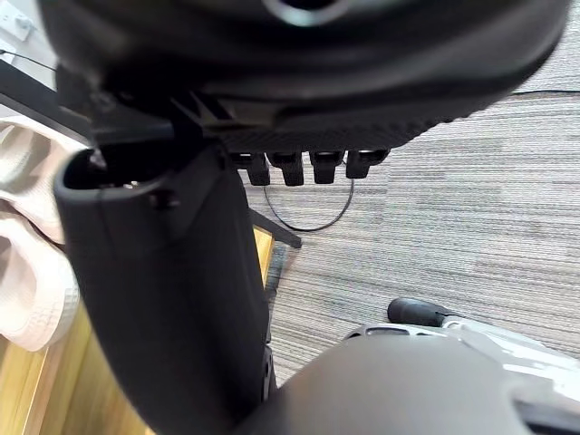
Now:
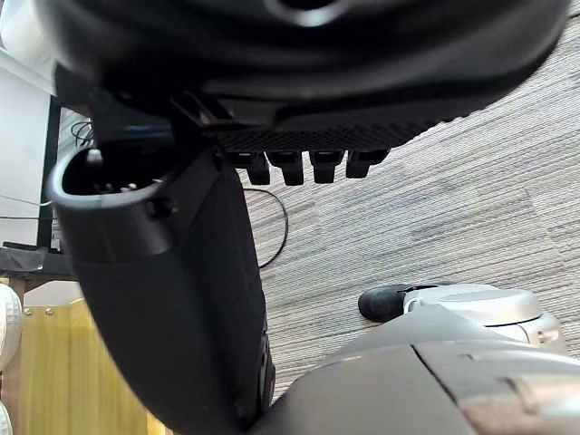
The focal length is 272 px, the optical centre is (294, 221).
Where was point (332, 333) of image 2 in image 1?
[351, 319]
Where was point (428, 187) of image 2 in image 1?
[516, 225]
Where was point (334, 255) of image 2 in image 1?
[385, 250]
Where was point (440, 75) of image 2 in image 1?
on the gripper
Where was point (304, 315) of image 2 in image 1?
[330, 292]
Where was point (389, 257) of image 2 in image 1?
[440, 276]
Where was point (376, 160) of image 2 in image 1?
on the gripper
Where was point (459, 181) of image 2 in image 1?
[553, 233]
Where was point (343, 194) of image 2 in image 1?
[420, 195]
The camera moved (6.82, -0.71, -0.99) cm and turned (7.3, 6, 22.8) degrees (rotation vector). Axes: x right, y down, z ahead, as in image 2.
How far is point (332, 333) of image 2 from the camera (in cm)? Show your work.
Match in image 1: (351, 319)
Lens distortion: small
Without the rotation = (351, 319) rotated by (-7.3, -6, -22.8) degrees = (366, 331)
Disparity in x = 366 - 332 = 34 px
Pixels from centre = 366 - 294 = 72 px
Depth = (focal length · move right - pixels from centre · move ahead) / disparity = (272 · 6.82 - 72 · (-0.99)) / 34 = (1855.04 - (-71.28)) / 34 = 1926.32 / 34 = 56.7 cm
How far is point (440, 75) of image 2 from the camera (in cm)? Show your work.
Match in image 1: it moves with the camera, so can't triangulate
Depth by eye ≈ 4.3 cm
